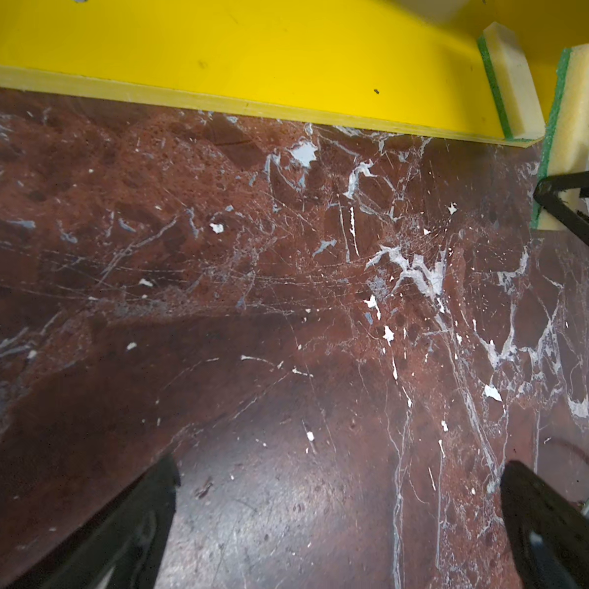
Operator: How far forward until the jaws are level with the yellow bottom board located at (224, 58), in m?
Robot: That'd be 0.147 metres.
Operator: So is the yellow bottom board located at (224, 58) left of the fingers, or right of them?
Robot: Left, judging by the image.
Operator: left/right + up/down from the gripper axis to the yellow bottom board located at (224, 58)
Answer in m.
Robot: The gripper should go 0.057 metres left and 0.112 metres up.
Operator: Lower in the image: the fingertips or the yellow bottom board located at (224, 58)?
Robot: In the image, the fingertips appear lower than the yellow bottom board located at (224, 58).
